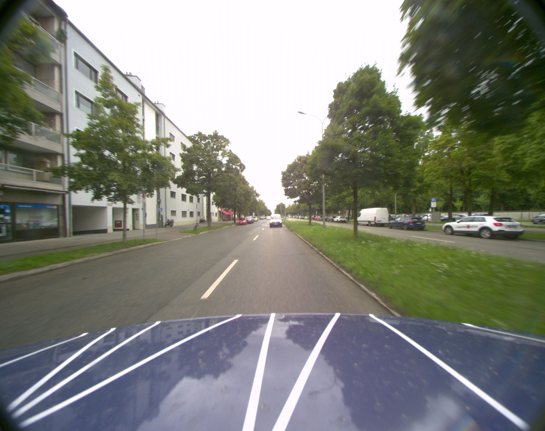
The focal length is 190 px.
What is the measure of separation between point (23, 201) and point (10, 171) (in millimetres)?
2343

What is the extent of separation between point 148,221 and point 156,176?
15.2 meters

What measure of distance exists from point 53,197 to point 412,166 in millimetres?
21005

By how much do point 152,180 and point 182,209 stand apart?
21.6 meters

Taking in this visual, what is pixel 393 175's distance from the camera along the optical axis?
298 inches

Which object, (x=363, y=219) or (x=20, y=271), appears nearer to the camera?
(x=20, y=271)

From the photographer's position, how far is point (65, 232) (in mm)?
13485

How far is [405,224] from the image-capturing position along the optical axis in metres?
20.4

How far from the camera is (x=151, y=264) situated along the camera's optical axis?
7267mm

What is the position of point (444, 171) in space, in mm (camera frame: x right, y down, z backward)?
(15304, -4084, -17110)

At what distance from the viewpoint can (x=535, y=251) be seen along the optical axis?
8340 millimetres

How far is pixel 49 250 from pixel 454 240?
73.7ft

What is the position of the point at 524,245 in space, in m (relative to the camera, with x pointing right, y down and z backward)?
(13.48, 1.48, -10.27)

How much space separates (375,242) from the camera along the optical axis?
9.35 metres

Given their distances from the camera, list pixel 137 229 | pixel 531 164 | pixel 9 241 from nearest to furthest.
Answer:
pixel 531 164, pixel 9 241, pixel 137 229

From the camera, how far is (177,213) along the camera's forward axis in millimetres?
30107

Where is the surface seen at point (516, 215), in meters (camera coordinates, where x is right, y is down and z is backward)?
(46.45, -0.33, -36.61)

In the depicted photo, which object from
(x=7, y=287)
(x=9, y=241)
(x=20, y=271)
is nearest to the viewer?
(x=7, y=287)

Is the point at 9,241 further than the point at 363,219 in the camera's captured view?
No

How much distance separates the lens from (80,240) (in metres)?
13.4

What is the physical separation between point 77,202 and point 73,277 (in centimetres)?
1237

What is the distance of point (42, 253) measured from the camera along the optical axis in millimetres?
8969

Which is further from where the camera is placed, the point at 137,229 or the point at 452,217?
the point at 452,217
